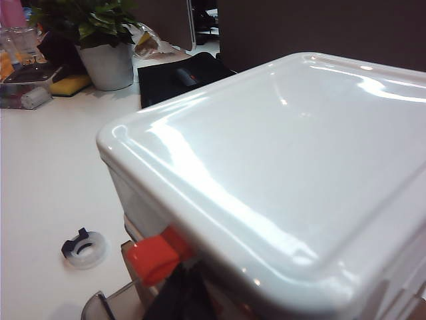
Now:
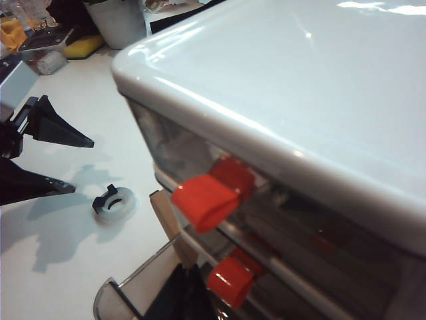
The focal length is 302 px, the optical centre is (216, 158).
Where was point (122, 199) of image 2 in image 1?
[92, 244]
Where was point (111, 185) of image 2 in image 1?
[83, 229]
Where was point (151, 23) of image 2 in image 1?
[138, 69]
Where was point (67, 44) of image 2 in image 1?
[54, 81]
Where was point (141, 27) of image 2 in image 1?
[129, 71]
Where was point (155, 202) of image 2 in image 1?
[123, 250]
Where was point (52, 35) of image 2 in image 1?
[40, 71]
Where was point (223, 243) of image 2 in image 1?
hidden
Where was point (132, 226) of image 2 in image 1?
[99, 272]
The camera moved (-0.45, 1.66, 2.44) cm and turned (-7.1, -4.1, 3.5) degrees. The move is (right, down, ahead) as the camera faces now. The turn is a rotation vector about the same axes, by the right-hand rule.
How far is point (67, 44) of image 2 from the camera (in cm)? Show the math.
In image 1: (54, 81)
Lens distortion: small
Without the rotation = (54, 81) rotated by (7.1, 4.1, -3.5) degrees = (70, 53)
Parallax in y = 53 - 44 = 9 px, too small to triangulate
Depth ≈ 89.7 cm
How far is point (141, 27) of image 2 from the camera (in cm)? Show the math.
In image 1: (129, 71)
Lens distortion: small
Without the rotation = (129, 71) rotated by (7.1, 4.1, -3.5) degrees = (142, 36)
Parallax in y = 36 - 27 = 9 px, too small to triangulate
Depth ≈ 86.6 cm
